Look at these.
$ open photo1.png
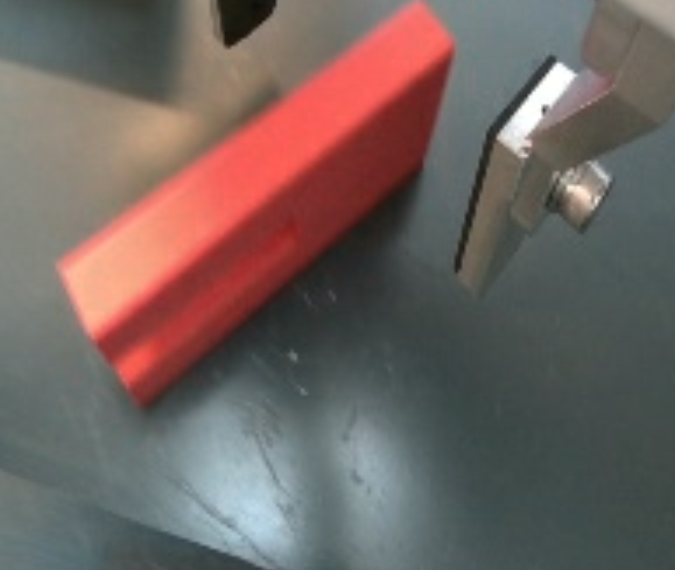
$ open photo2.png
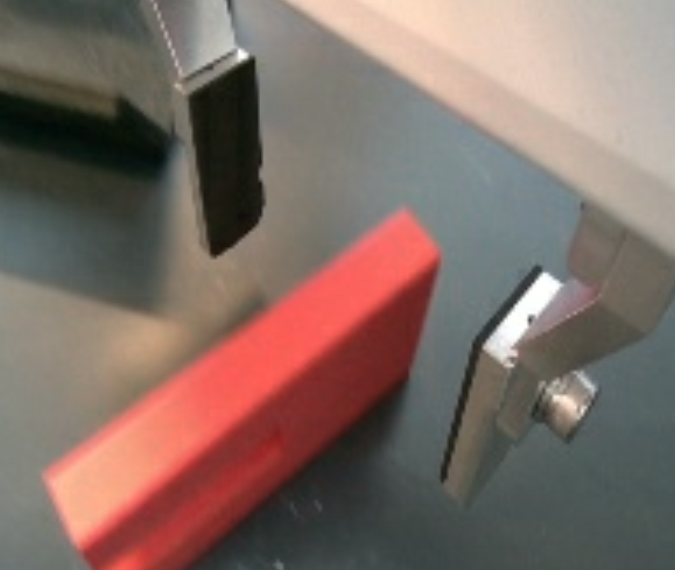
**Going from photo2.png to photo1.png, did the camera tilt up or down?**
down

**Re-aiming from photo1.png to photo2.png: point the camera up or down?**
up

